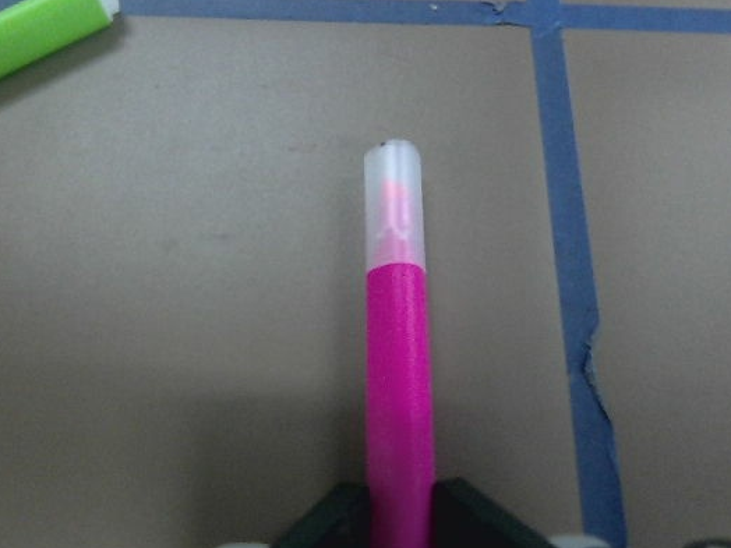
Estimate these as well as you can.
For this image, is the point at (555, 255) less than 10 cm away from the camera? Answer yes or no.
No

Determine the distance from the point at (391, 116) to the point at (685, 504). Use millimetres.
Approx. 128 mm

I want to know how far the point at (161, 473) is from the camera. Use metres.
Approx. 0.152 m

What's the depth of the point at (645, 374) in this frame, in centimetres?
Approx. 16.4 cm

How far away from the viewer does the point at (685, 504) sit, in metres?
Approx. 0.153 m

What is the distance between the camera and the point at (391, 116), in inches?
Approx. 7.5 in

